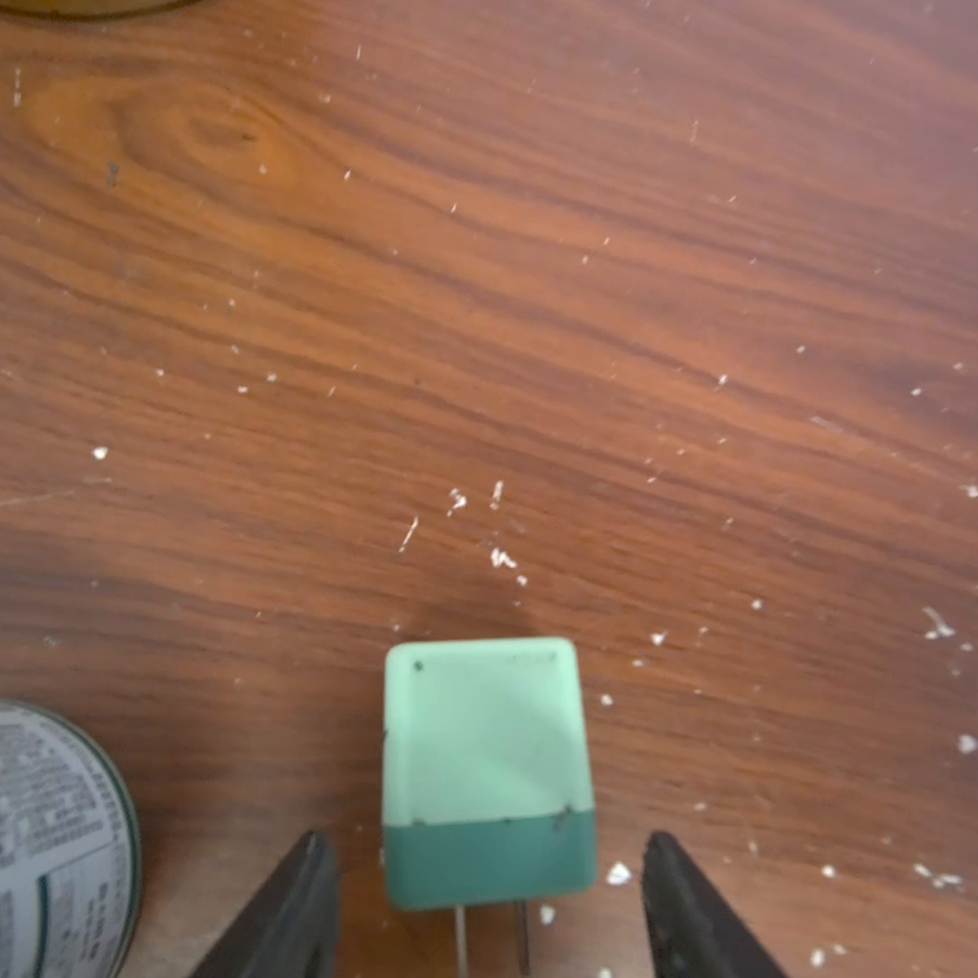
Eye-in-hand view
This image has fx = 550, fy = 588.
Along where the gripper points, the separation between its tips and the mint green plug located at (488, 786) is 0.01 m.
